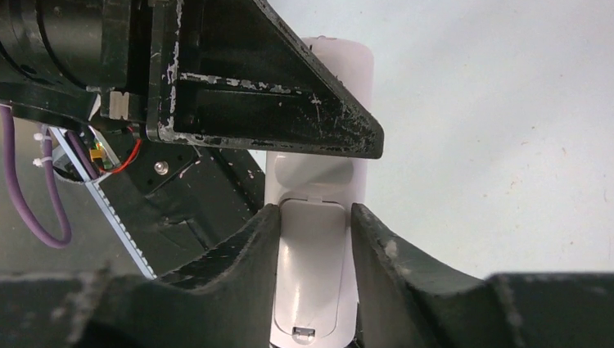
**Question:** Who is nearer to the camera, pixel 60,83 or pixel 458,2?
**Answer:** pixel 60,83

**Question:** Pixel 121,63 closer than 7 centimetres to the lens? Return a boolean.
**Answer:** false

**Question:** Depth difference? pixel 382,123 vs. pixel 243,253. Use cm.
**Answer:** 26.0 centimetres

**Question:** does pixel 264,155 exceed 20 centimetres in distance from the camera
Return a boolean.
**Answer:** true

**Question:** I'm checking: pixel 340,84 further than 8 centimetres from the camera? Return a boolean.
**Answer:** true

**Question:** What's the as-the-crow-flies distance from pixel 382,123 to pixel 121,63 (cm)?
**Answer:** 26.9 centimetres

